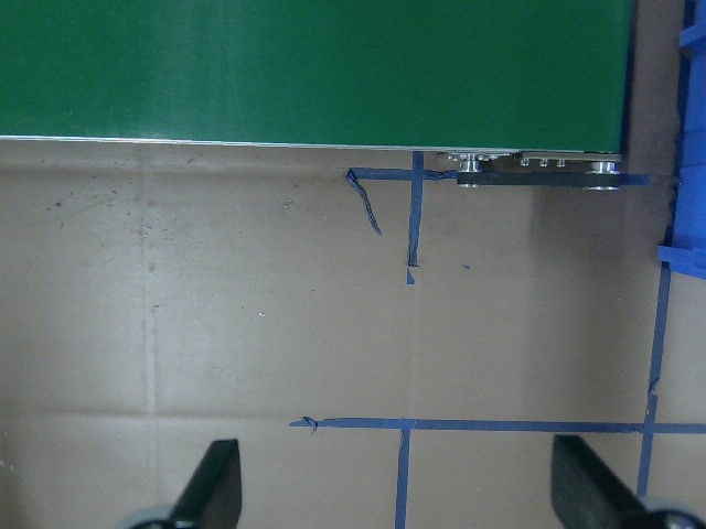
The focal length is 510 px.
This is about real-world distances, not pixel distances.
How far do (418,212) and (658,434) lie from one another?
32.3 cm

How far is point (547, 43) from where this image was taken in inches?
15.31

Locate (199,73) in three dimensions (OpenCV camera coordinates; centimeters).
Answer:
(-11.9, -14.6, 39.1)

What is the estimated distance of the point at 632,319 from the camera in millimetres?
487

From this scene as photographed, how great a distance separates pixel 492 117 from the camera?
39.4 centimetres

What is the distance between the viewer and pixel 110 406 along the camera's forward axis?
0.496 metres

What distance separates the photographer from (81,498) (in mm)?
507

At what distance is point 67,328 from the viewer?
486 mm

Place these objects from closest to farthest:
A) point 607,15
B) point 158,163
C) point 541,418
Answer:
point 607,15
point 158,163
point 541,418

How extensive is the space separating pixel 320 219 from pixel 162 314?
17.4 cm

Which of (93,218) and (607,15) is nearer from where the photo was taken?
(607,15)

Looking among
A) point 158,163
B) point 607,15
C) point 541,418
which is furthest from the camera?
point 541,418

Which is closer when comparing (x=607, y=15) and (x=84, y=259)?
(x=607, y=15)

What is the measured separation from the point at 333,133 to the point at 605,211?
265mm

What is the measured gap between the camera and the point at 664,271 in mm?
481

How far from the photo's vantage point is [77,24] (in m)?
0.387

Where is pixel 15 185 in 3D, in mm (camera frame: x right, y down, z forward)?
(-312, -73, 469)

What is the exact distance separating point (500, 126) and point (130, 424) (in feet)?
1.424

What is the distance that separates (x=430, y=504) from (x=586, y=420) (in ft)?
0.569

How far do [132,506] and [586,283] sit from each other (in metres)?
0.493

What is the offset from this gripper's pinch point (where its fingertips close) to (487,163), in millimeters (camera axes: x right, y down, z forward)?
(96, -141, 262)

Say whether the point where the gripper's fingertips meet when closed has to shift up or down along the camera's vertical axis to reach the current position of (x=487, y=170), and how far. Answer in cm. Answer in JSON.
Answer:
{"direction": "up", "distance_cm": 13.6}

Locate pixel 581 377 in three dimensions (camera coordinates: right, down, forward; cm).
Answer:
(21.8, 10.9, 49.4)

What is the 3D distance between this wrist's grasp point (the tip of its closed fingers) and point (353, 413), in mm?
349

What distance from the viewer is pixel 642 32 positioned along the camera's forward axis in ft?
1.490

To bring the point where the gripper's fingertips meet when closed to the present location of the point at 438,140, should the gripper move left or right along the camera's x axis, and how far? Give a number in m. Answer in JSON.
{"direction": "right", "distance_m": 0.052}
